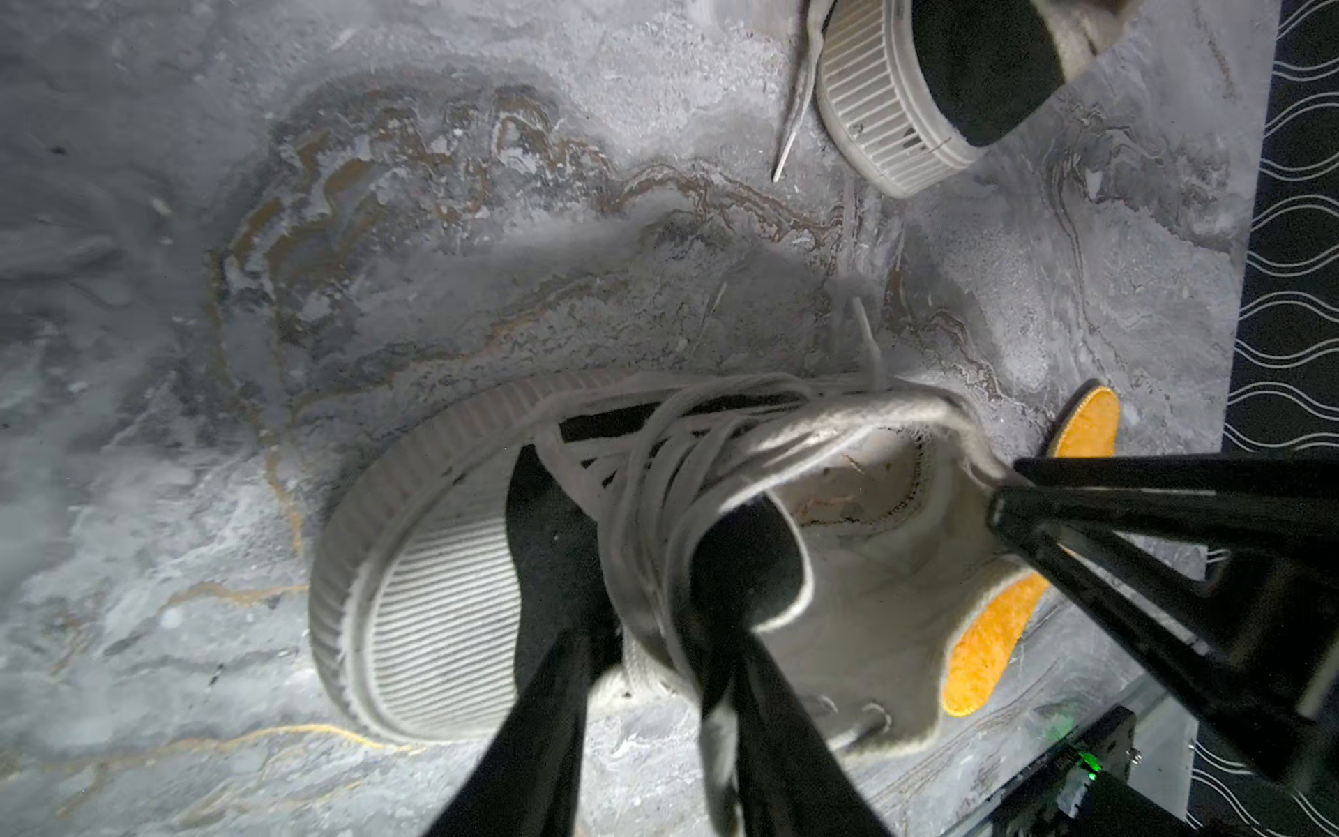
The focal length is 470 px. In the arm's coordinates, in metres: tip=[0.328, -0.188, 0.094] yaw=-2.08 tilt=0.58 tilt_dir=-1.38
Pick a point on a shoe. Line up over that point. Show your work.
Shoe: at (1085, 431)
Going straight down, the gripper lands at: (659, 660)
Offset right in the image ~ 0.360 m
Offset up in the image ~ 0.002 m
Image right, in the arm's axes = (cos(yaw), sin(yaw)) = (cos(-2.08), sin(-2.08)) = (-0.487, -0.873)
Image up, in the arm's axes = (-sin(yaw), cos(yaw)) = (0.873, -0.487)
Move = offset right * image right + offset up * image up = 0.360 * (-0.487, -0.873) + 0.002 * (0.873, -0.487) = (-0.174, -0.315) m
New position = tip + move = (0.328, -0.188) + (-0.174, -0.315) = (0.154, -0.503) m
Distance to move = sqrt((-0.174)**2 + (-0.315)**2) = 0.360 m
Lined up before the move (within 0.02 m)? 0.360 >= 0.02, so no
